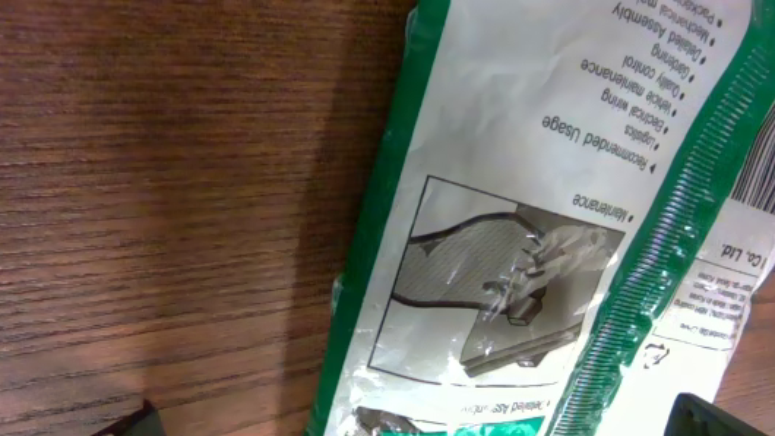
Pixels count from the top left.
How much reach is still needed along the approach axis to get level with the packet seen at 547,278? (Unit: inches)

0.7

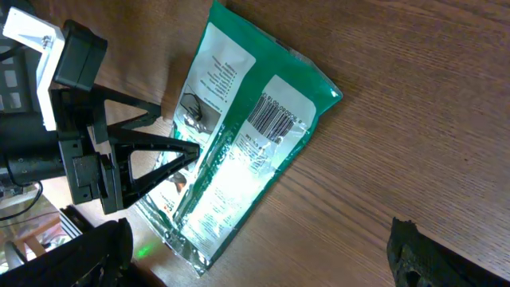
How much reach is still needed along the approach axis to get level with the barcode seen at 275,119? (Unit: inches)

5.2

